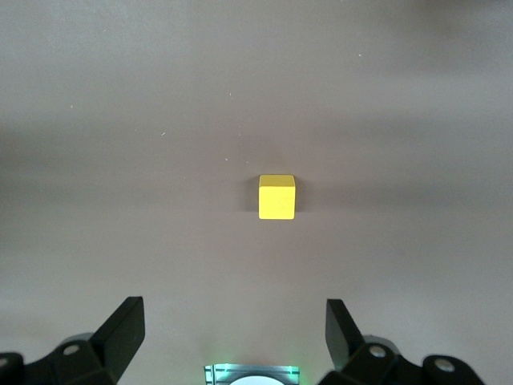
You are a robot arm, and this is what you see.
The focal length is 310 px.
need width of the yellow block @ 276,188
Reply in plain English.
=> The real width of the yellow block @ 276,188 is roughly 47 millimetres.
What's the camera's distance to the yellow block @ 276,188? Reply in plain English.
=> The estimated depth of the yellow block @ 276,188 from the camera is 416 millimetres.
